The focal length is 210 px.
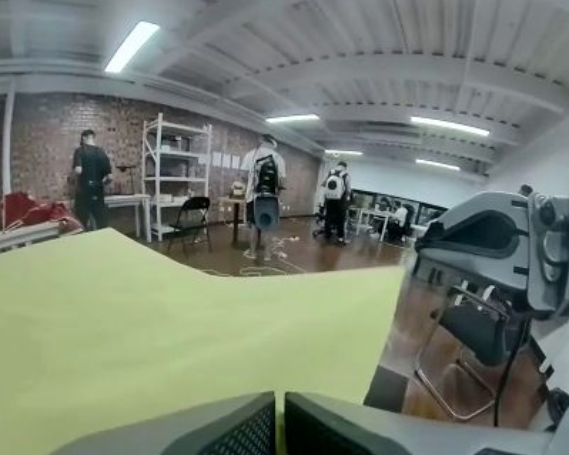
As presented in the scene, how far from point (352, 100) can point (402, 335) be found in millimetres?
4324

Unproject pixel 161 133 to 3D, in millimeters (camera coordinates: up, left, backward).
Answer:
(1848, 2239, -3740)

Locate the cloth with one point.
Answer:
(111,333)

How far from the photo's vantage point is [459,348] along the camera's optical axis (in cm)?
124.3

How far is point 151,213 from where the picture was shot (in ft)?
12.029

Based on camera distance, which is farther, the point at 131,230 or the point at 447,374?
the point at 131,230

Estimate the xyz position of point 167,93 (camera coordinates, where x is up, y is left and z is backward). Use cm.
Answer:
(251.5, 204.5, -350.2)

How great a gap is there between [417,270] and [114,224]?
197.97 inches

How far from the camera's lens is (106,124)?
293.0 centimetres

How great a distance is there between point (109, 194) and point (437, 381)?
4.690 meters

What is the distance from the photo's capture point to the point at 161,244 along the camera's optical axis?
132.46 inches

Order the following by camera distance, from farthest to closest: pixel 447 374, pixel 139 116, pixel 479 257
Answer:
pixel 139 116 > pixel 447 374 > pixel 479 257

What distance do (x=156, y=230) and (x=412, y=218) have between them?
6224 millimetres

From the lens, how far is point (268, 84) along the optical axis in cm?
353.0

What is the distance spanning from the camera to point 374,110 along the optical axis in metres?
4.137

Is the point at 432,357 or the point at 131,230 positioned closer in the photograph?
the point at 432,357

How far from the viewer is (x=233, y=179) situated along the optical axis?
5213 mm

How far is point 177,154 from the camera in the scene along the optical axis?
3.566 metres
